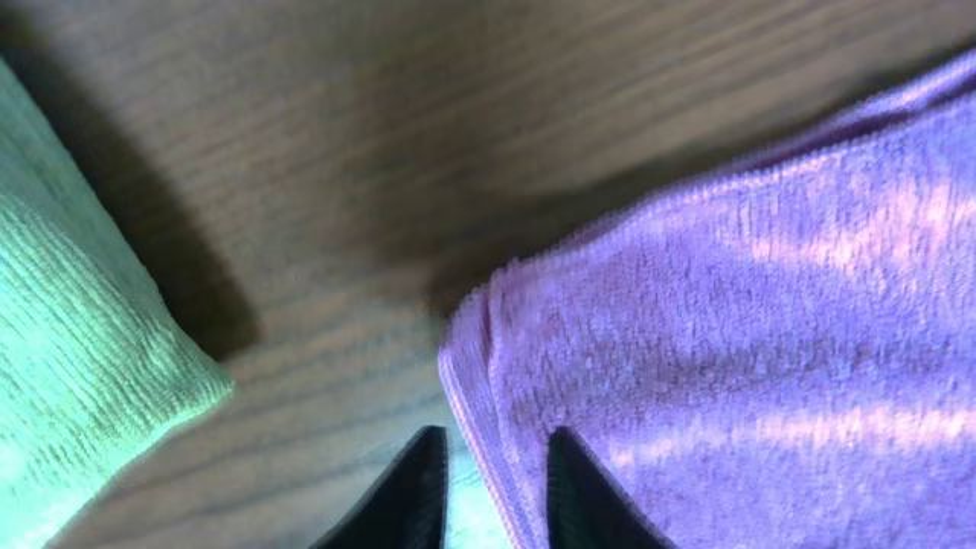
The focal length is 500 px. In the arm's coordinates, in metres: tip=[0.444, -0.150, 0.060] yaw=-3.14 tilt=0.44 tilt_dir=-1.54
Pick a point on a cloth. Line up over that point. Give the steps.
Cloth: at (732, 336)
Going straight down, the gripper lands at: (491, 376)
Offset right in the image: about 0.076 m
Offset up in the image: about 0.014 m
Image right, in the arm's axes = (cos(yaw), sin(yaw)) = (cos(-3.14), sin(-3.14)) = (-1.000, -0.002)
Image up, in the arm's axes = (-sin(yaw), cos(yaw)) = (0.002, -1.000)
Move = offset right * image right + offset up * image up = 0.076 * (-1.000, -0.002) + 0.014 * (0.002, -1.000) = (-0.076, -0.014) m
New position = tip + move = (0.444, -0.150) + (-0.076, -0.014) = (0.368, -0.164) m
Distance to move = sqrt((-0.076)^2 + (-0.014)^2) = 0.077 m
Lined up before moving (within 0.02 m)? 0.077 >= 0.02, so no
